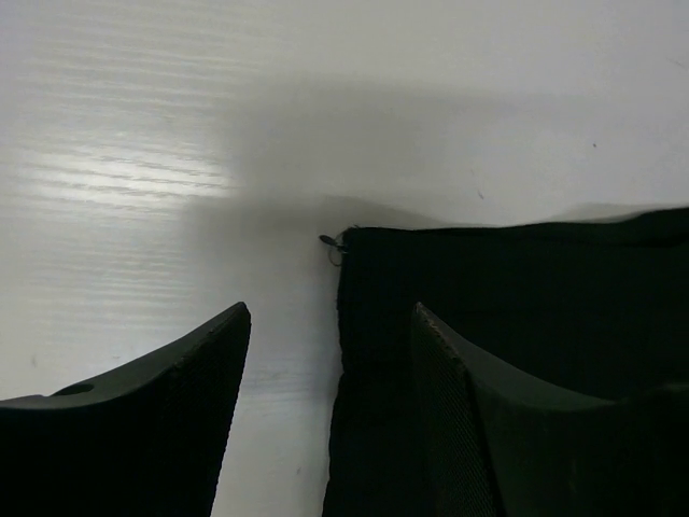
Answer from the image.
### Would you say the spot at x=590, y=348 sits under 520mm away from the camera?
Yes.

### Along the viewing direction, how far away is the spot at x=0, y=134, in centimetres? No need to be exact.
I'd estimate 16cm.

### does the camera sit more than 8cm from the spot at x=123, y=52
Yes.

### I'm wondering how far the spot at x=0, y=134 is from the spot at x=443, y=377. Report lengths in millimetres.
Close to 180mm.

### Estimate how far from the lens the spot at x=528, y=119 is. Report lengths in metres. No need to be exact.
Roughly 0.20m.

